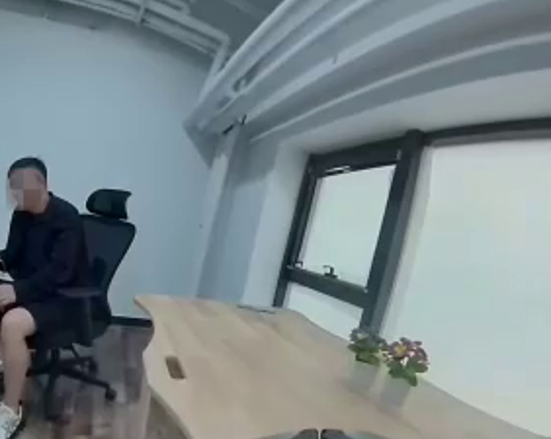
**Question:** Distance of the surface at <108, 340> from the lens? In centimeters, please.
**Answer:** 215.5

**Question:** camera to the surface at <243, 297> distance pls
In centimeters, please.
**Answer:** 194.8

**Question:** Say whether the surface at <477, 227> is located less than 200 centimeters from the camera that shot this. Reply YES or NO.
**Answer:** YES

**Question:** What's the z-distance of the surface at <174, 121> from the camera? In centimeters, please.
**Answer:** 272.0

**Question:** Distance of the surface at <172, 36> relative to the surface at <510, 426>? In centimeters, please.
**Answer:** 326.1

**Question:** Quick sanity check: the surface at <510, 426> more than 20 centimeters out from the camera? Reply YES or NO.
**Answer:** YES

